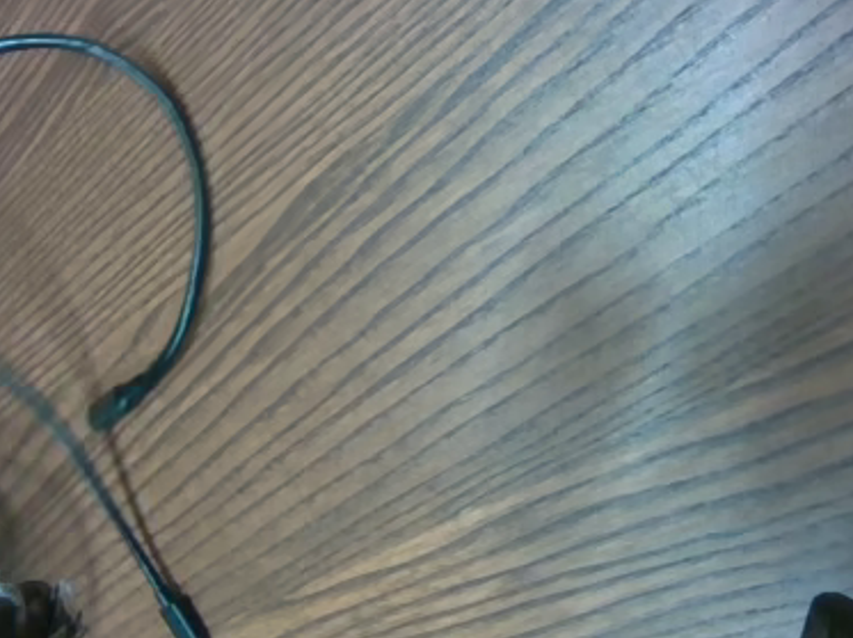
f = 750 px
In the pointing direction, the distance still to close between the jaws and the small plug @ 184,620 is 6.2 inches.
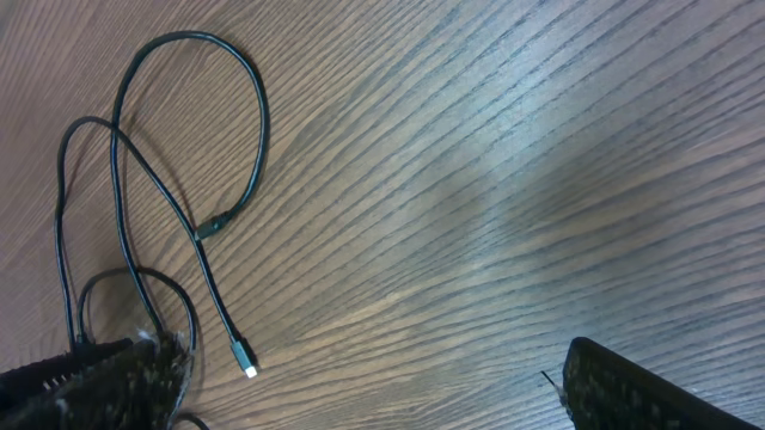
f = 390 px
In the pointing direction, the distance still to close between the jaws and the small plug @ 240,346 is 6.2 inches.
